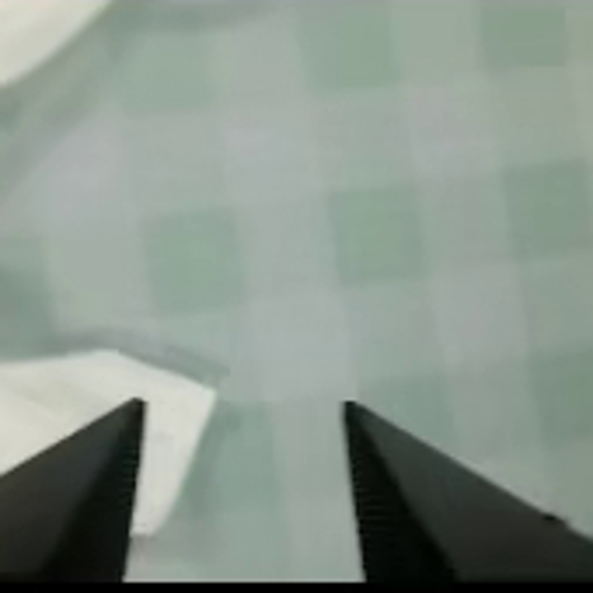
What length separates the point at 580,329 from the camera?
0.37 m

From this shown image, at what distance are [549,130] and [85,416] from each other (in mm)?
228

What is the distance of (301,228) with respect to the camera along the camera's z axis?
0.34 meters

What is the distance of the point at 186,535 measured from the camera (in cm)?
33.6

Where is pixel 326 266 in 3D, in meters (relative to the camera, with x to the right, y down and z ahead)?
(0.012, -0.012, 0.346)

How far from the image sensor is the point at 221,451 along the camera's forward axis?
1.112 ft

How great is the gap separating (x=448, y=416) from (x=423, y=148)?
0.11m

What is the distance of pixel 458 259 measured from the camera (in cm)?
35.8

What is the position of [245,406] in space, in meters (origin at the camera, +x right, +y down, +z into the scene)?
(-0.021, 0.045, 0.341)

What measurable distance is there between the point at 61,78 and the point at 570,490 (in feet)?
0.90

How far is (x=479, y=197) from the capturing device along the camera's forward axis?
0.36 metres

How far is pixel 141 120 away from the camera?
0.33m

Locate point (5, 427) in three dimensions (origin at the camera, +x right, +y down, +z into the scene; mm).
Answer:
(-113, 51, 321)

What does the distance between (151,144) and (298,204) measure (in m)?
0.06

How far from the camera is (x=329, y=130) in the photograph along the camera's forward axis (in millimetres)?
344

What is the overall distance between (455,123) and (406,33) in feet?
0.14

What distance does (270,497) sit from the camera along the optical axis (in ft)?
1.12

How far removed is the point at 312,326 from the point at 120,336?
0.08 m
